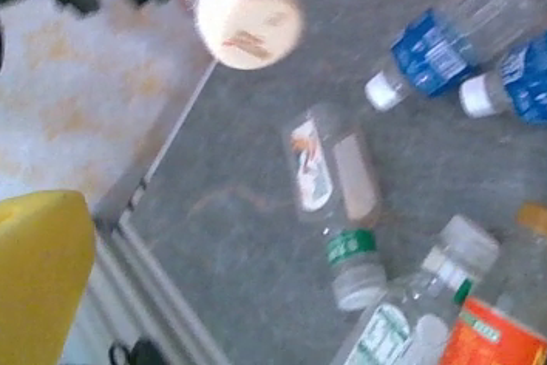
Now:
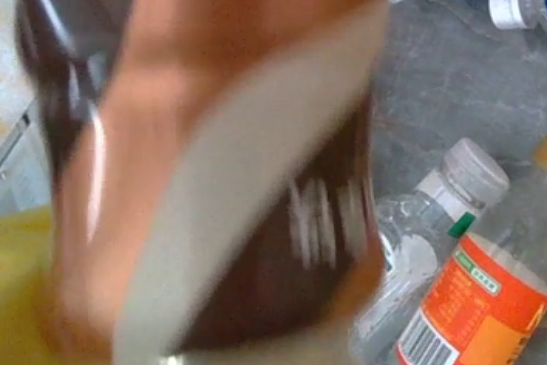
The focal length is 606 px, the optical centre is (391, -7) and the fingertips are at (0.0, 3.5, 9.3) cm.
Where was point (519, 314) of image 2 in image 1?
[521, 357]
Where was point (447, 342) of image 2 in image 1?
out of view
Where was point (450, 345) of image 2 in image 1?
out of view
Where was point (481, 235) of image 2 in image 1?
[480, 296]
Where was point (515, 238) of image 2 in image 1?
[509, 292]
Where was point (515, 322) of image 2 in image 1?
[518, 364]
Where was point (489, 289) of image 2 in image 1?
[491, 339]
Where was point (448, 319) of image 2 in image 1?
out of view
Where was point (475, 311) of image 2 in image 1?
[481, 361]
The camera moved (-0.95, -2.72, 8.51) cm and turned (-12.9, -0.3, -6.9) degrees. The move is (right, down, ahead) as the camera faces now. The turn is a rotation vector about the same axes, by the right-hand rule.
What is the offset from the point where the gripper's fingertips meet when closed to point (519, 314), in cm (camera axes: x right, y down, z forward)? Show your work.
Same point in image 1: (521, 357)
Lens distortion: small
With the camera's turn undone = (521, 357) rotated by (12.9, 0.3, 6.9) degrees = (479, 203)
Parallax in y = 203 - 314 = -111 px
Pixels from centre = 203 - (-7) = 210 px
Depth = (focal length * move down - pixels from centre * move ahead) / parallax = (606 * (-2.72) - 210 * 8.51) / (-111) = (-1648.32 - 1787.1) / (-111) = -3435.42 / (-111) = 30.9 cm
Right of the camera: about 6.7 cm
Down from the camera: about 16.5 cm
Offset = (right, down, depth) - fingertips = (6.7, 16.5, 30.9) - (0.0, 3.5, 9.3) = (6.7, 13.0, 21.6) cm
Between the fingers? no
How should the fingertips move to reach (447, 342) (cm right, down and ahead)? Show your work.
Same point in image 1: out of view, so can't triangulate
Estimated depth: about 31.4 cm
Right of the camera: about 2.9 cm
Down from the camera: about 18.3 cm
Offset = (right, down, depth) - fingertips = (2.9, 18.3, 31.4) - (0.0, 3.5, 9.3) = (2.9, 14.8, 22.1) cm
Between the fingers? no
